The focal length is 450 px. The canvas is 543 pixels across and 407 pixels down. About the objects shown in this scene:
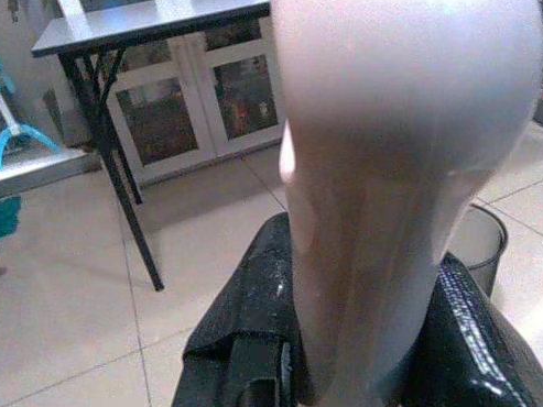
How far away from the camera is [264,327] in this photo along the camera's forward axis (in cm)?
6.1

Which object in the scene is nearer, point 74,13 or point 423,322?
point 423,322

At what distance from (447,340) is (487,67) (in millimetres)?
36

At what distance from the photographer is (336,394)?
2.61 inches

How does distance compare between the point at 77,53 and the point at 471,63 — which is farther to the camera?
the point at 77,53

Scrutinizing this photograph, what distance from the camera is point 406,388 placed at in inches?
2.70

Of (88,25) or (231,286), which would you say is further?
(88,25)

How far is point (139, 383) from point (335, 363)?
3.226ft

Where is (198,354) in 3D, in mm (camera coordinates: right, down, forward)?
(-10, 21, 64)

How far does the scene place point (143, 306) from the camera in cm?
113.3

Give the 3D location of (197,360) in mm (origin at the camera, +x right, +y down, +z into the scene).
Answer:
(-10, 22, 63)

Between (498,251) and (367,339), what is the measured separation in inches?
32.00

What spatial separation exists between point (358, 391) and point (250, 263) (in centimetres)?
2.5

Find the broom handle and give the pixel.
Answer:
[379, 216]

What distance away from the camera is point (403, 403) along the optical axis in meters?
0.071

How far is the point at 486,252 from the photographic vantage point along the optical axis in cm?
85.4

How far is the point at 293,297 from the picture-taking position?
6.3cm

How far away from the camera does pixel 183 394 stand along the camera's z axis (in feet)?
0.201
